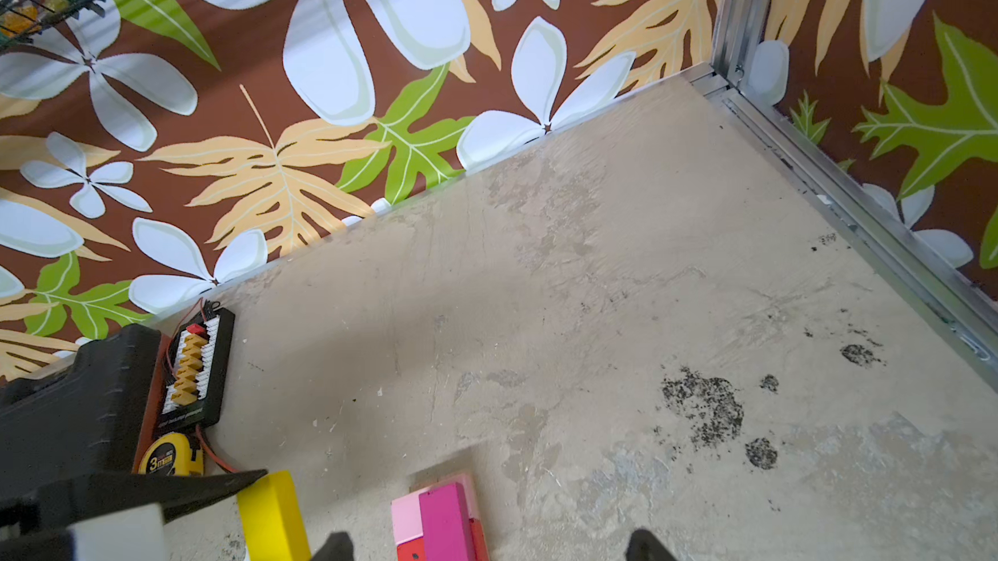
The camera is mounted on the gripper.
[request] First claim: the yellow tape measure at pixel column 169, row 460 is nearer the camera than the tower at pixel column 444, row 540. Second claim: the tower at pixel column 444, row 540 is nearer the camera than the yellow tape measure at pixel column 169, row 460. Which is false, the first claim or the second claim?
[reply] The first claim
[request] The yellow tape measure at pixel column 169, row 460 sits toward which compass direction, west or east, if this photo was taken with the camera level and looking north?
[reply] West
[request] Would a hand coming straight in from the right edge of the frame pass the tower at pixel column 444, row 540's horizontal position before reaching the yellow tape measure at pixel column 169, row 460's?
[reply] Yes
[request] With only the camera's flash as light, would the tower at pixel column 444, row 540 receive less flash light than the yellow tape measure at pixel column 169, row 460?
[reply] No
